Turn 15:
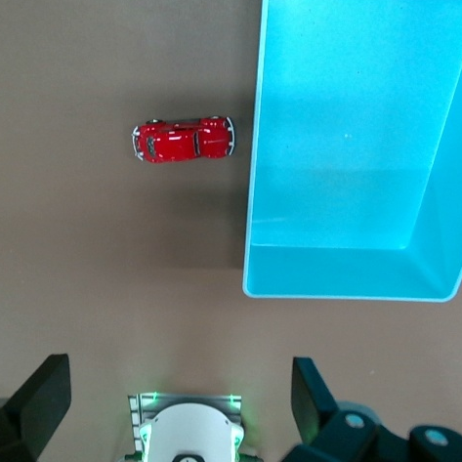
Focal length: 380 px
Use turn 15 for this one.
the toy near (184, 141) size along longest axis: 117 mm
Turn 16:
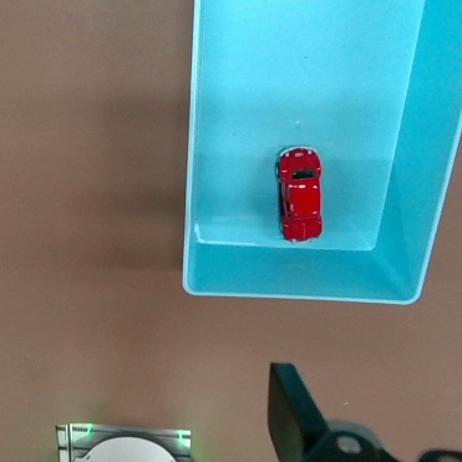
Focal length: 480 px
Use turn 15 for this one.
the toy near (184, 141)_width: 44 mm
